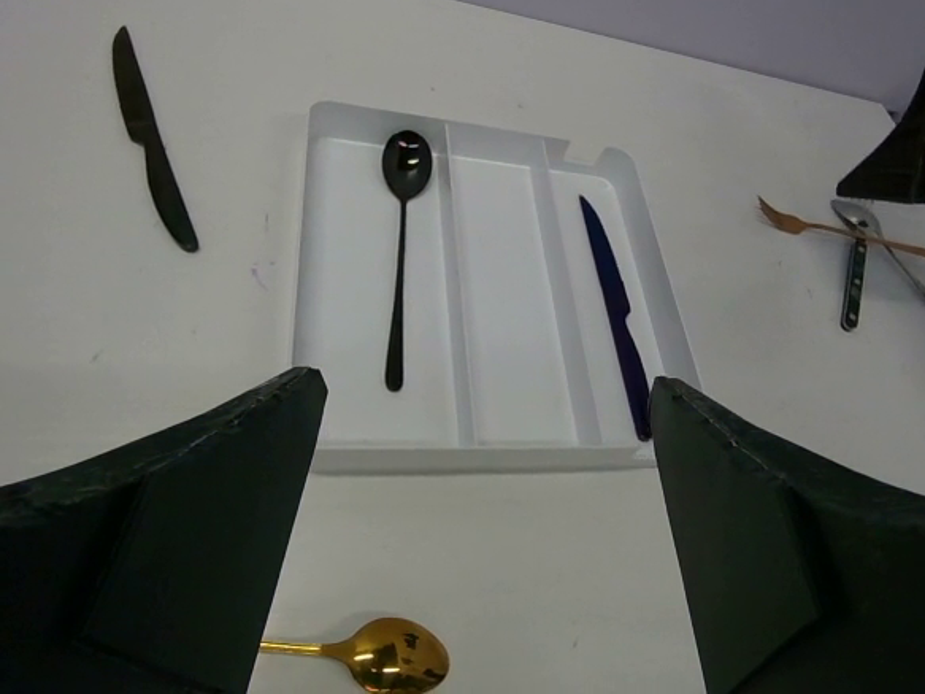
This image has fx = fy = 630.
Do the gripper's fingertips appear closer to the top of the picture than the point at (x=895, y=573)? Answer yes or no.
Yes.
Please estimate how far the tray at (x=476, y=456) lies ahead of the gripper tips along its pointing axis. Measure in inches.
3.5 inches ahead.
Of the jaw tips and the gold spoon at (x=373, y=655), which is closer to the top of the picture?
The jaw tips are closer to the top edge than the gold spoon at (x=373, y=655).
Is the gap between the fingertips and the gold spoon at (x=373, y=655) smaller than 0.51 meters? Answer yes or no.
Yes
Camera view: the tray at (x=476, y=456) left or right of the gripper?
That's left.
